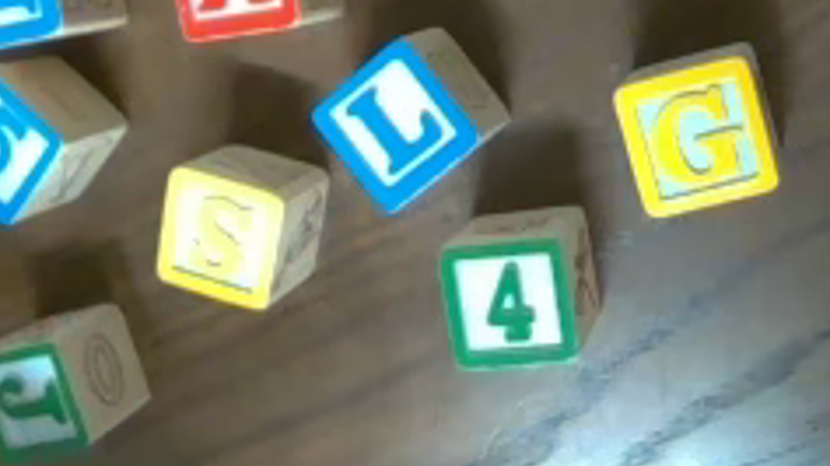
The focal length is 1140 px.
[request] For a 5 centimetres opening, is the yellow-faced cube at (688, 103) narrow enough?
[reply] Yes
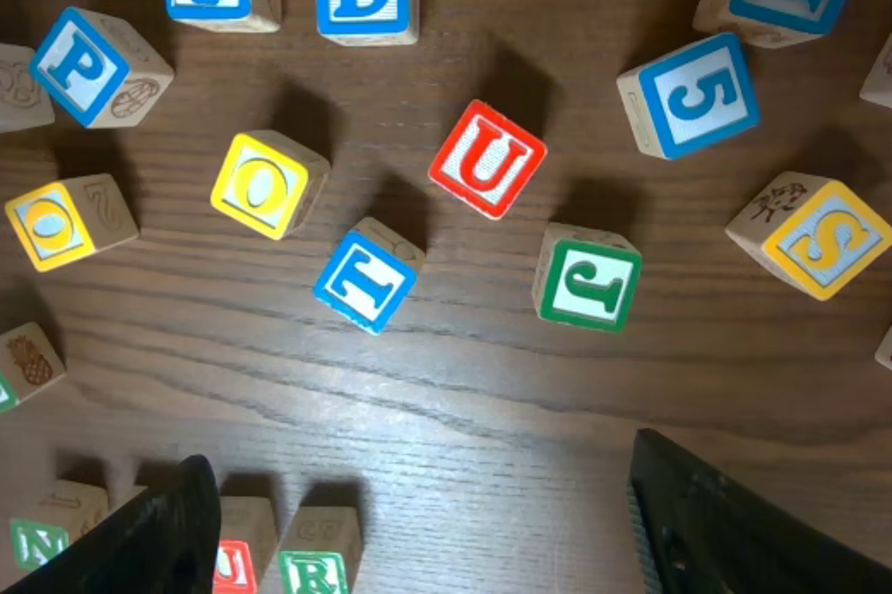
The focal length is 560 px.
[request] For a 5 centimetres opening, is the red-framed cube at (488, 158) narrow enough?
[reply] Yes
